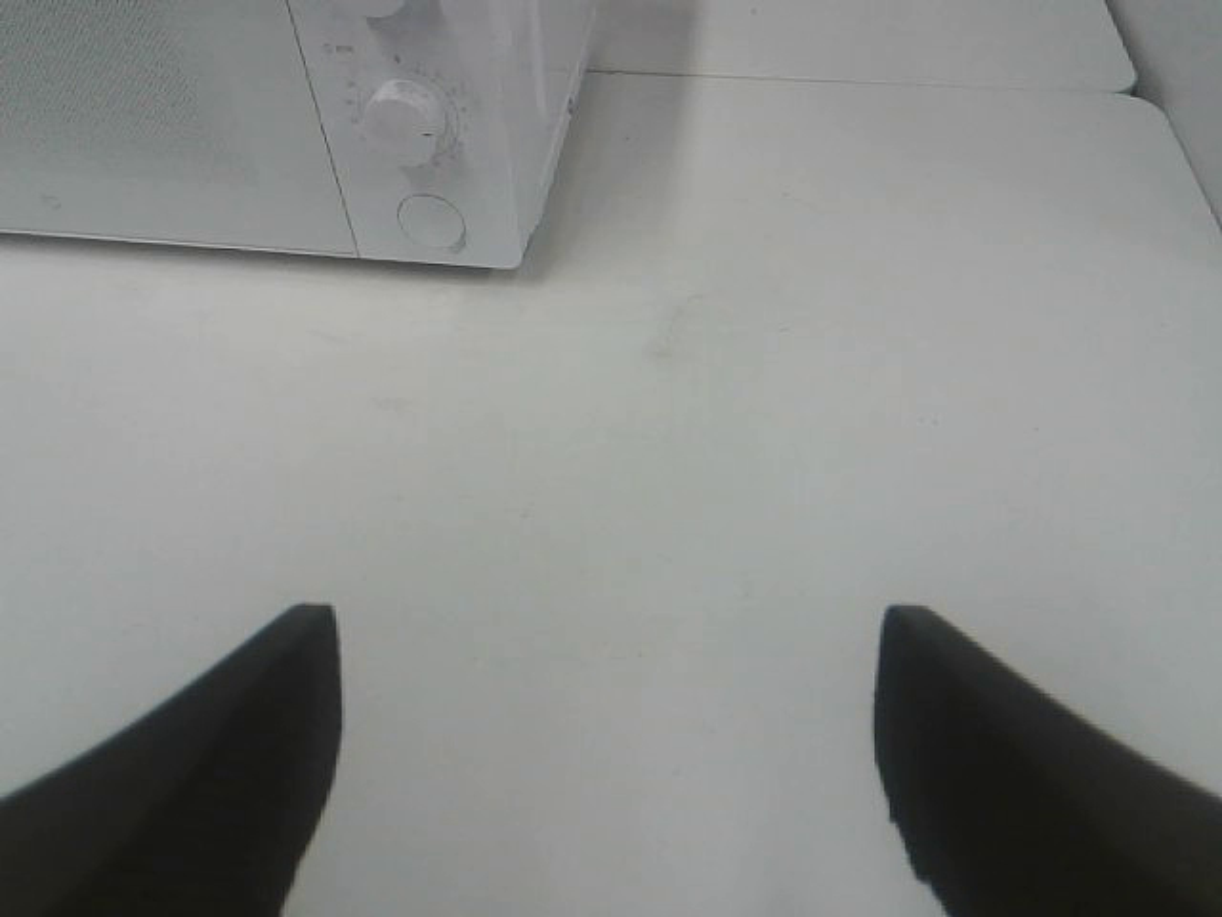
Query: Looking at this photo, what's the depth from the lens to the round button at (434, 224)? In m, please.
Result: 0.511 m
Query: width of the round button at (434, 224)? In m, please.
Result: 0.037 m
